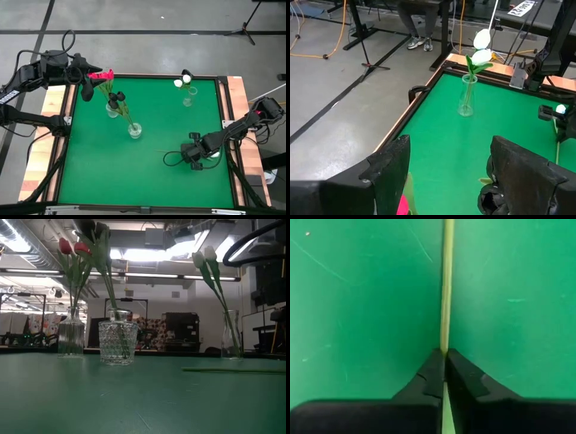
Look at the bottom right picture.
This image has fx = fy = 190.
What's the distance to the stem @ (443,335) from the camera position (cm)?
approximately 10 centimetres
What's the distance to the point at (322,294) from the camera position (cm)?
approximately 10 centimetres
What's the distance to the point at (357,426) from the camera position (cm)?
approximately 3 centimetres
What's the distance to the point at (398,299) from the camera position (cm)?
approximately 10 centimetres
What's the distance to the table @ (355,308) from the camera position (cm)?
approximately 10 centimetres
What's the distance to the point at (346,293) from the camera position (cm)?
approximately 10 centimetres
